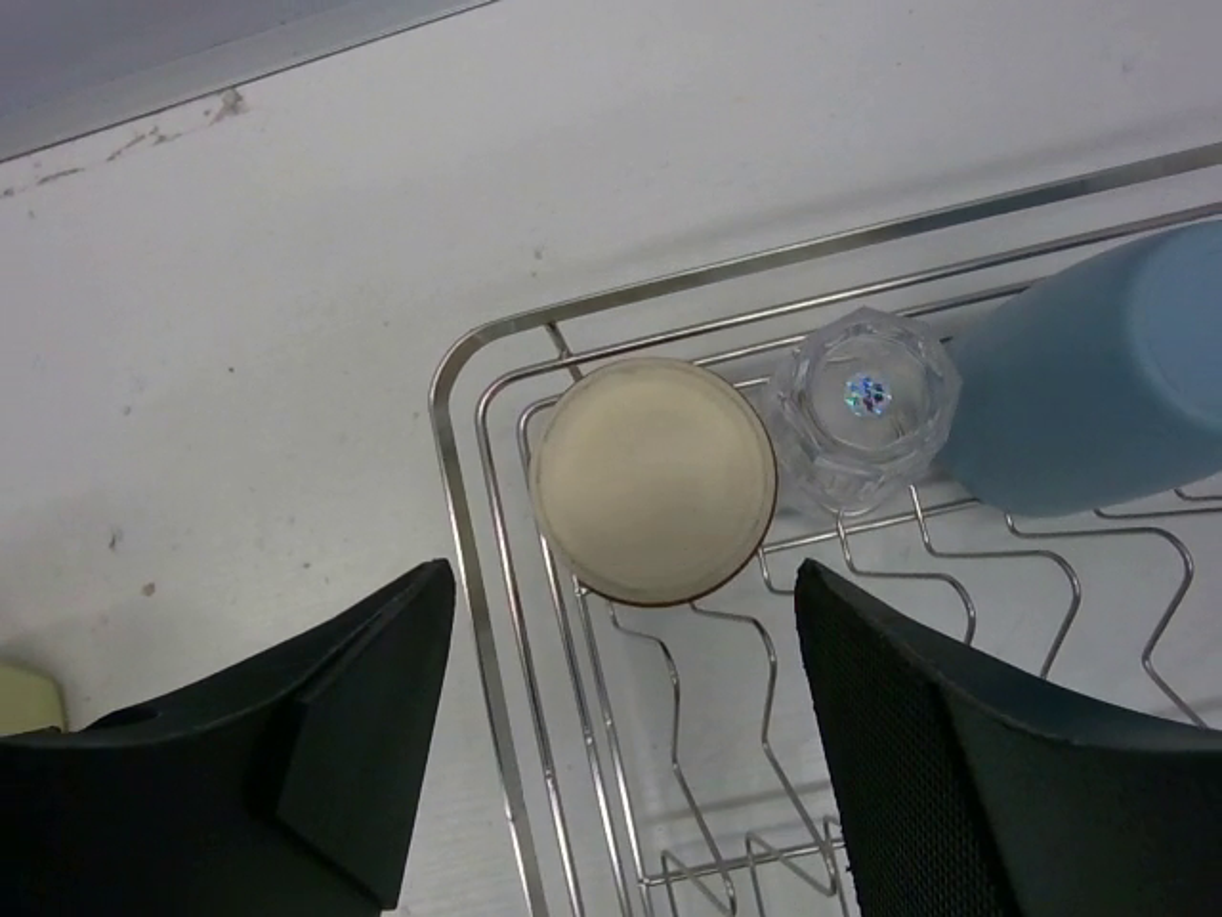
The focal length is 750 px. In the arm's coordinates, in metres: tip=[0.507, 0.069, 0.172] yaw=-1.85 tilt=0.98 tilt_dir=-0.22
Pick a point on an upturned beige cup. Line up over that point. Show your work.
Upturned beige cup: at (653, 478)
Going straight down, the gripper lands at: (636, 557)
Gap right in the picture: about 0.004 m
Gap up in the picture: about 0.021 m
Picture right, in the arm's axes = (cos(yaw), sin(yaw)) = (cos(-1.85), sin(-1.85)) = (-0.276, -0.961)
Picture up, in the arm's axes = (-sin(yaw), cos(yaw)) = (0.961, -0.276)
Move = gap right * picture right + gap up * picture up = 0.004 * (-0.276, -0.961) + 0.021 * (0.961, -0.276) = (0.019, -0.010) m
Target = tip + move = (0.507, 0.069) + (0.019, -0.010) = (0.526, 0.059) m
Distance to move = sqrt(0.019^2 + (-0.010)^2) = 0.021 m
Already lined up (within 0.02 m)? 0.021 >= 0.02, so no
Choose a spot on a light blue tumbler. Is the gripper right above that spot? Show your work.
Light blue tumbler: at (1089, 373)
Going straight down, the gripper lands at: (636, 557)
Gap right in the picture: about 0.113 m
Gap up in the picture: about 0.045 m
Picture right, in the arm's axes = (cos(yaw), sin(yaw)) = (cos(-1.85), sin(-1.85)) = (-0.276, -0.961)
Picture up, in the arm's axes = (-sin(yaw), cos(yaw)) = (0.961, -0.276)
Move = gap right * picture right + gap up * picture up = 0.113 * (-0.276, -0.961) + 0.045 * (0.961, -0.276) = (0.012, -0.121) m
Target = tip + move = (0.507, 0.069) + (0.012, -0.121) = (0.519, -0.052) m
Distance to move = sqrt(0.012^2 + (-0.121)^2) = 0.122 m
Lined up (within 0.02 m)? 0.122 >= 0.02, so no
